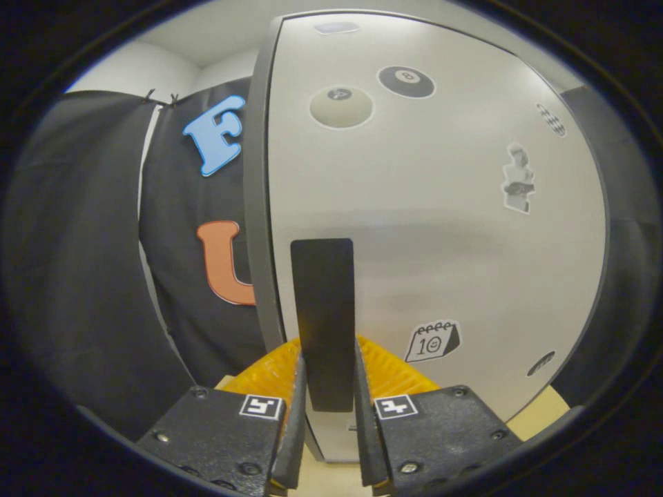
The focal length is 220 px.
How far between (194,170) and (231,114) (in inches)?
11.53

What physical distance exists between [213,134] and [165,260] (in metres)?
0.555

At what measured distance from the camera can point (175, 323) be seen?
63.4 cm

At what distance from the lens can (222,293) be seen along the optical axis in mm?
604

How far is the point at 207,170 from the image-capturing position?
0.636 metres

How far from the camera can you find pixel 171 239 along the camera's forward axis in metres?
0.618

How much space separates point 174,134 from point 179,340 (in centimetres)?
97.5

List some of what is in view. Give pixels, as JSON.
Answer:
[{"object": "flat black upright handle", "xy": [324, 310]}, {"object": "shoe cabinet door", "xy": [431, 207]}, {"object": "white wall", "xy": [141, 69]}]

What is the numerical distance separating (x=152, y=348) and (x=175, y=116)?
1.139 meters

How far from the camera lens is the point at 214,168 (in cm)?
63.7

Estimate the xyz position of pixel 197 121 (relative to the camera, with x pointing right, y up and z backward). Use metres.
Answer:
(-0.541, 0.599, -0.634)

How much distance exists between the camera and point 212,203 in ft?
2.057

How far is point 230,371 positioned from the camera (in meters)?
0.627

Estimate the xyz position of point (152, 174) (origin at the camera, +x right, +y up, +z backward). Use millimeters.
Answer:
(-712, 346, -620)

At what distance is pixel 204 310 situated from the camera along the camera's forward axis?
2.009 feet
